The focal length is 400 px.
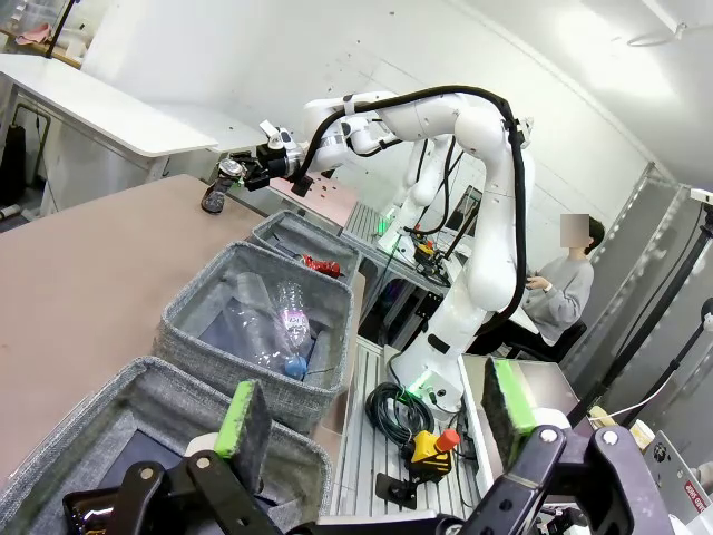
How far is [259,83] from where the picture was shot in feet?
10.307

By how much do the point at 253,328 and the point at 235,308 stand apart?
5.1 cm

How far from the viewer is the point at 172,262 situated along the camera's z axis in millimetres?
658

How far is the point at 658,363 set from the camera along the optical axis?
2242mm

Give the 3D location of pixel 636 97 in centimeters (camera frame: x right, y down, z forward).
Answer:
(229.5, -144.4, 251.6)

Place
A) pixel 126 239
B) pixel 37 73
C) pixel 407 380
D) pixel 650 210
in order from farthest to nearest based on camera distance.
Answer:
1. pixel 650 210
2. pixel 37 73
3. pixel 407 380
4. pixel 126 239

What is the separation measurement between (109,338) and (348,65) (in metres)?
3.231

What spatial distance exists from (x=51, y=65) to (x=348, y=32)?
239.5 cm

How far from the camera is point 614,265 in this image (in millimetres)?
3211

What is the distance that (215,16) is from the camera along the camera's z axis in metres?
2.104

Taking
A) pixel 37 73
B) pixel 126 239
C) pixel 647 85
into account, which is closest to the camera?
pixel 126 239

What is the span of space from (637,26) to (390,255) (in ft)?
7.370

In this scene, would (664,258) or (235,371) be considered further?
(664,258)

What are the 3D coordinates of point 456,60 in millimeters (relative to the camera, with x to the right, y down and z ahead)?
(843, -1803, 3027)

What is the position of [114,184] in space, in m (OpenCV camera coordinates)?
(-1.326, -0.488, 1.897)

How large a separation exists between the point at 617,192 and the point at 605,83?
1.138 m

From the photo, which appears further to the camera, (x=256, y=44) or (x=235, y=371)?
(x=256, y=44)

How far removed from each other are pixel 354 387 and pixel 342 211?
1.582 m

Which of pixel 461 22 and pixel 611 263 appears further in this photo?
pixel 611 263

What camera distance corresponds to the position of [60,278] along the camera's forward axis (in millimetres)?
457

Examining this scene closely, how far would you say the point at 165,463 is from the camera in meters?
0.336

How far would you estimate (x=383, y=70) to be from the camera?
309.1 cm

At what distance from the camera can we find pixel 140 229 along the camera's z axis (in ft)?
2.245
